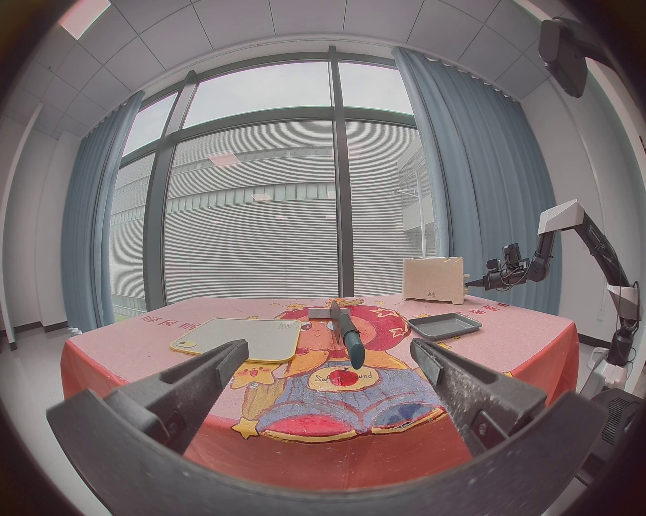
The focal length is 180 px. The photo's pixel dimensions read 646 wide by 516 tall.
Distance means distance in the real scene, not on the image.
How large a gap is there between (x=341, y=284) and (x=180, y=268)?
1187mm

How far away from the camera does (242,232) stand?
1114mm

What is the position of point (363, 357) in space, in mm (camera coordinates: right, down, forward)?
(52, 123, 196)

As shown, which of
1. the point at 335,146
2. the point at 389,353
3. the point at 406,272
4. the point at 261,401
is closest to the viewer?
the point at 261,401

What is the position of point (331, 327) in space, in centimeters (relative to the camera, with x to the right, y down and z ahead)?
(2.3, 16.5, 40.0)

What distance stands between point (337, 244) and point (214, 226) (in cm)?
86.2

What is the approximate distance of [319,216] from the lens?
1.120m

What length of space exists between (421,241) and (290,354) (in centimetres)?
110.0

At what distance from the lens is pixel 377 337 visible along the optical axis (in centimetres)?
33.5

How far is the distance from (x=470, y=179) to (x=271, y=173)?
4.111ft

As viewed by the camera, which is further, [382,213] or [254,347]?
[382,213]

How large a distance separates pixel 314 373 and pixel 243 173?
1.295m

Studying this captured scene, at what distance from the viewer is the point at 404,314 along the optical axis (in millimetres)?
460

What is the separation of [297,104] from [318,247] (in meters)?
1.152

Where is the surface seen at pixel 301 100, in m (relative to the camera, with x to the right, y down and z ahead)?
(-0.163, -1.252, 1.109)

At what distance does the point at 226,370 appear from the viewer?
0.073m

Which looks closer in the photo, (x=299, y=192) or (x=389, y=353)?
(x=389, y=353)

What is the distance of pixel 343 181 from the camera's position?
97.9 centimetres

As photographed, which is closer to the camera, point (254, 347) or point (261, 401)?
point (261, 401)

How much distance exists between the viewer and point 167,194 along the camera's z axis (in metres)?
1.116

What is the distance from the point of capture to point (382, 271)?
3.517 ft

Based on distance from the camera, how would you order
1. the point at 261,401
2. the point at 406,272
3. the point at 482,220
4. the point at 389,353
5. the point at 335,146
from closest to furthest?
the point at 261,401
the point at 389,353
the point at 406,272
the point at 482,220
the point at 335,146

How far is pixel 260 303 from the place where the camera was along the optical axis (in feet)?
2.084
